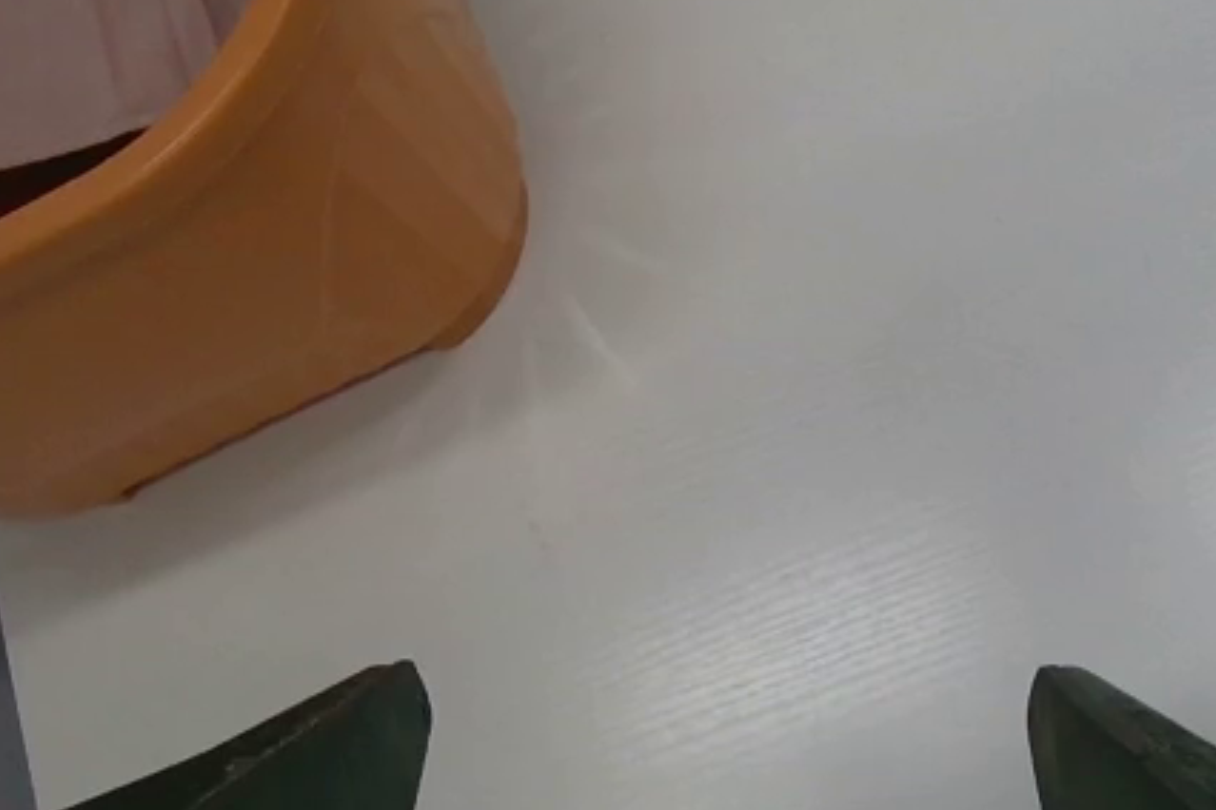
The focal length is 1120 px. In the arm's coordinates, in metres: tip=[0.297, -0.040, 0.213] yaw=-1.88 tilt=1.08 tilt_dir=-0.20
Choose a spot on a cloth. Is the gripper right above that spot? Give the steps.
Cloth: pixel (38, 7)
Going straight down, the gripper lands at: (879, 727)
Error right in the image ≈ -0.250 m
Error up in the image ≈ 0.226 m
Image right, in the arm's axes = (cos(yaw), sin(yaw)) = (cos(-1.88), sin(-1.88)) = (-0.304, -0.953)
Image up, in the arm's axes = (-sin(yaw), cos(yaw)) = (0.953, -0.304)
Move = error right × image right + error up × image up = -0.250 × (-0.304, -0.953) + 0.226 × (0.953, -0.304) = (0.291, 0.170) m
New position = tip + move = (0.297, -0.040) + (0.291, 0.170) = (0.588, 0.130) m
Length of the move = √(0.291² + 0.170²) = 0.337 m
Lined up (within 0.02 m)? 0.337 ≥ 0.02, so no
